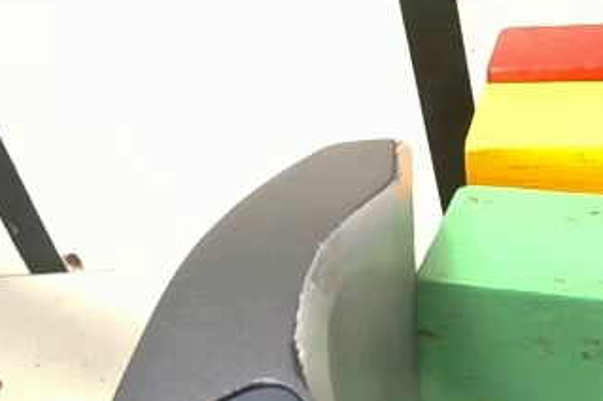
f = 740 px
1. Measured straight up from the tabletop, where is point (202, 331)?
17.3 centimetres
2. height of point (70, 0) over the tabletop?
0.0 centimetres
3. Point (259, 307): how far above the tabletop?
16.9 centimetres
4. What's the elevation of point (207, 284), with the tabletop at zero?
16.5 centimetres
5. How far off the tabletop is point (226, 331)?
17.3 centimetres
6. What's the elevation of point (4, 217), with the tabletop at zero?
0.0 centimetres
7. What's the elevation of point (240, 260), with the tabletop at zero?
16.1 centimetres
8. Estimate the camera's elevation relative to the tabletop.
23.1 centimetres
